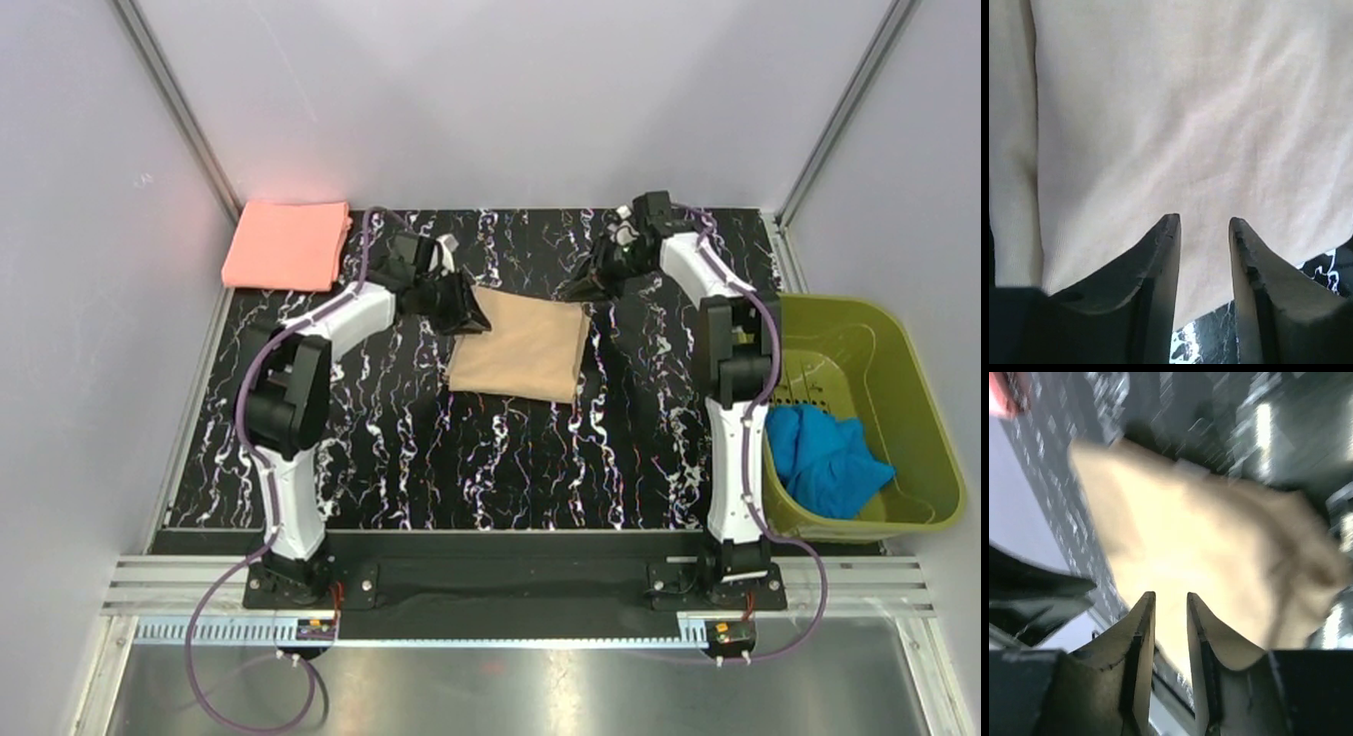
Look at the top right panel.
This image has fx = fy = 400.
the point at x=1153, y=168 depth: 18.7 cm
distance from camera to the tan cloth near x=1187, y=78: 18.4 cm
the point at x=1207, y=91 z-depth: 19.3 cm
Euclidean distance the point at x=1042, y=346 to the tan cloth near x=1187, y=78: 15.8 cm
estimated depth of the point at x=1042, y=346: 4.1 cm
